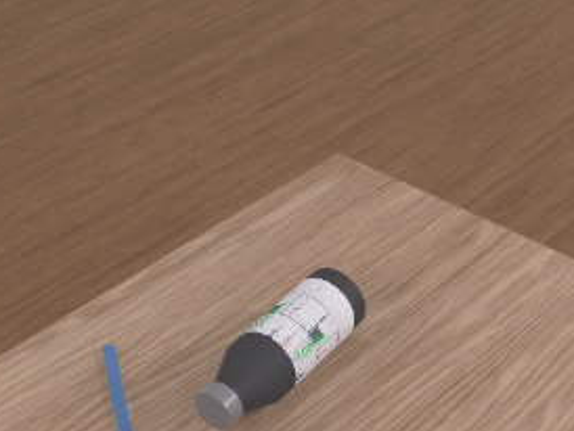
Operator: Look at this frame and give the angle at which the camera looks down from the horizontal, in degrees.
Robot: Approximately 34 deg.
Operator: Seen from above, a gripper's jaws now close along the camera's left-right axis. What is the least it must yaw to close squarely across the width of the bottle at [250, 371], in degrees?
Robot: Approximately 37 deg.
